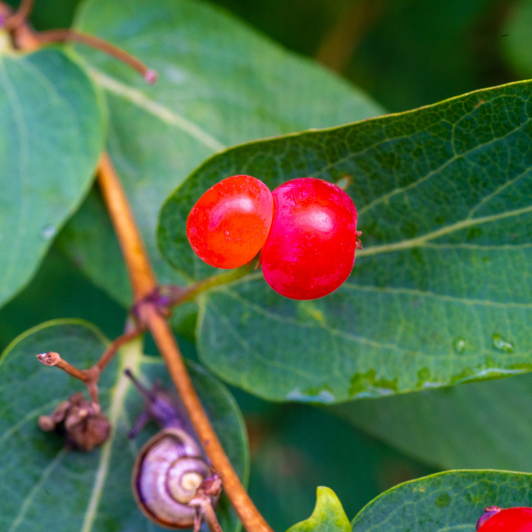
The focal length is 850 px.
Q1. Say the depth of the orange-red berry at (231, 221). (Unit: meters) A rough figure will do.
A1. ~0.06 m

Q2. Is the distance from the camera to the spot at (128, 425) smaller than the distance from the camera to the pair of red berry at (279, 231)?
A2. no

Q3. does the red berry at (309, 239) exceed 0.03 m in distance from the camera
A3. yes

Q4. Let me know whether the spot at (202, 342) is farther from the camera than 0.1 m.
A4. no

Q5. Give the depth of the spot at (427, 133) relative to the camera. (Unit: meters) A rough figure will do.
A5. ~0.07 m

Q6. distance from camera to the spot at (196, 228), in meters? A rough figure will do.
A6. ~0.06 m

